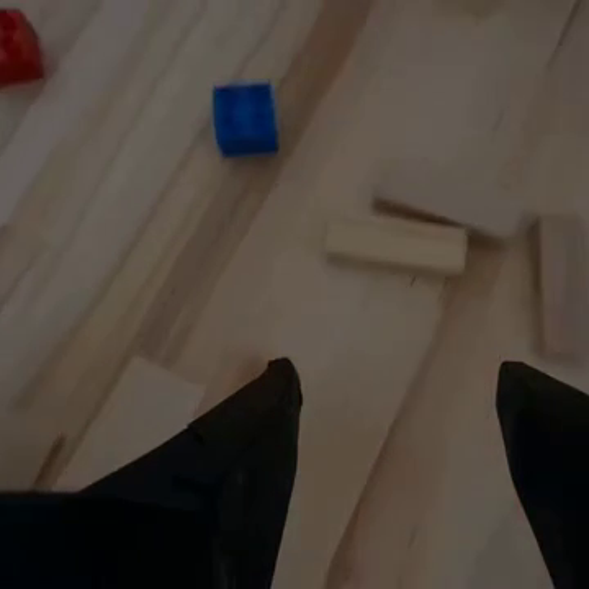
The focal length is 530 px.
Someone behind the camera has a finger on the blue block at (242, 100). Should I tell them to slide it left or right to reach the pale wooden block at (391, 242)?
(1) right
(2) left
(1)
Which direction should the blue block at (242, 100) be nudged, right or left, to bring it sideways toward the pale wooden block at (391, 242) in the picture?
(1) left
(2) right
(2)
